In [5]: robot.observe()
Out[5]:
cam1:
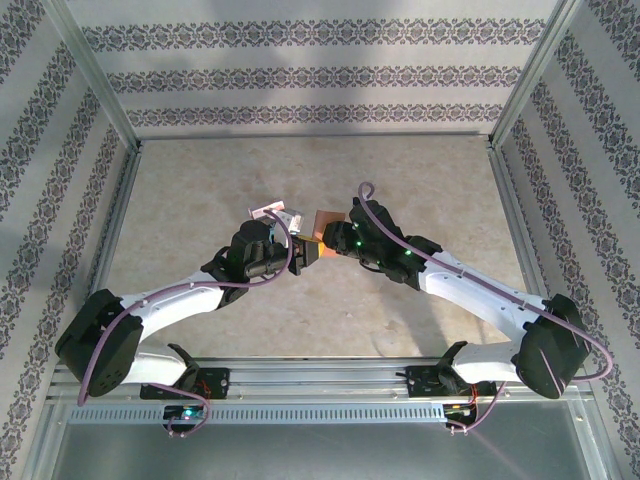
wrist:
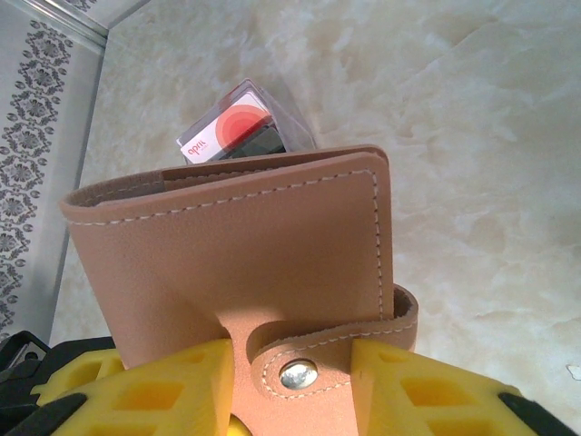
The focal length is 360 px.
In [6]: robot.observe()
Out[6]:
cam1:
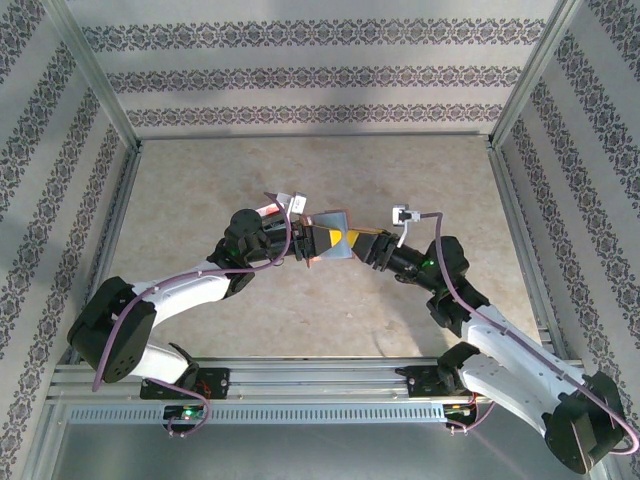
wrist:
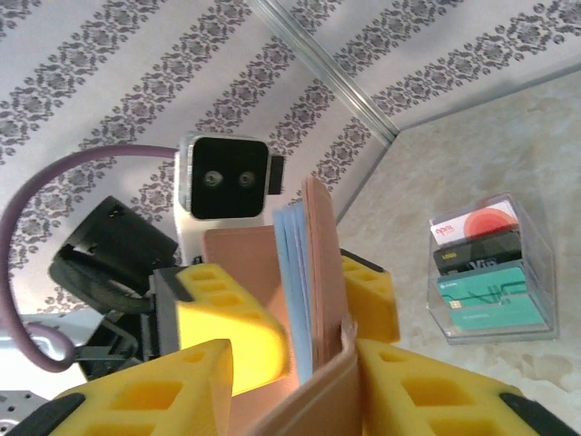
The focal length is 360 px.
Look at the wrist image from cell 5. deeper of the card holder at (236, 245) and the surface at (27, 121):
the surface at (27, 121)
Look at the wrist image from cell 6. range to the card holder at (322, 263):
10 cm
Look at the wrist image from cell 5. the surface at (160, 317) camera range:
8 cm
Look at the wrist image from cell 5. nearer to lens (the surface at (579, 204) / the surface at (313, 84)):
the surface at (579, 204)
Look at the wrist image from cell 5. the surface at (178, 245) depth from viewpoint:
7 cm
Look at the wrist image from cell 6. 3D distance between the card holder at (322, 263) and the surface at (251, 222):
10 cm
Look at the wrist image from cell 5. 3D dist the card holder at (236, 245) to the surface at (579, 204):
22 cm
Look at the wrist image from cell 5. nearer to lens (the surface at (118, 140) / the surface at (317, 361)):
the surface at (317, 361)
